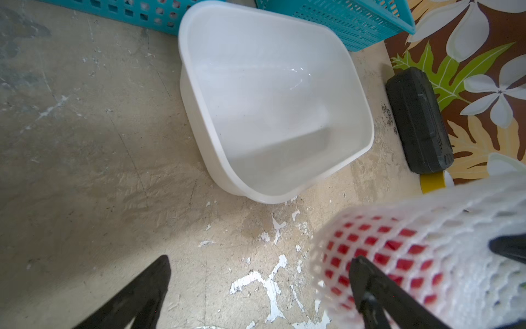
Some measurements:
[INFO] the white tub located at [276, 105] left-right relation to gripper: right
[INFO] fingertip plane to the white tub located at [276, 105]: 19.5 centimetres
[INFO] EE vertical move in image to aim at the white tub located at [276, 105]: up
